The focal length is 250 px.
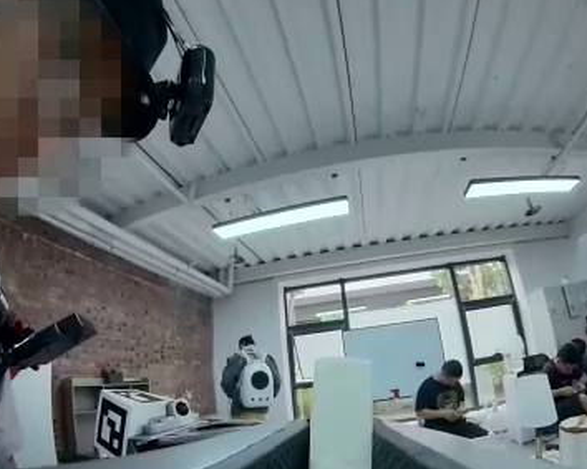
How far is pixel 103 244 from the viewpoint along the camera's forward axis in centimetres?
219.7

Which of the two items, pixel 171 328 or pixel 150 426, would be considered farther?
pixel 171 328

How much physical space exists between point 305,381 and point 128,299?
2.532m

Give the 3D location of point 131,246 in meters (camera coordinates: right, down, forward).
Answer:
(-1.551, 0.049, 2.296)

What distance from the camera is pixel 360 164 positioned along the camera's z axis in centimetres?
185.9

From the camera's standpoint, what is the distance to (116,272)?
2.410 metres

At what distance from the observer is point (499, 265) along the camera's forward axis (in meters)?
3.101

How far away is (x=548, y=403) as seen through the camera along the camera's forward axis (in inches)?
17.79

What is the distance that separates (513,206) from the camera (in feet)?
8.280

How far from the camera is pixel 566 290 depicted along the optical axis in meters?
2.021

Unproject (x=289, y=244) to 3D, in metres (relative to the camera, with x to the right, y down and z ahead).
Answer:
(-0.058, 0.128, 3.394)

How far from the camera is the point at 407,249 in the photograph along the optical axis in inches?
128.79

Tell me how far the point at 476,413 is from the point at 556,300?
178.9cm

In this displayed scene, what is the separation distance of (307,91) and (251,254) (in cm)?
239.4

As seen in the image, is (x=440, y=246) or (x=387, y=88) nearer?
(x=387, y=88)

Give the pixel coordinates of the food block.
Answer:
(342,436)

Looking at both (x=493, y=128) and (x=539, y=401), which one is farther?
(x=493, y=128)

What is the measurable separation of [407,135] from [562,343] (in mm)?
3014
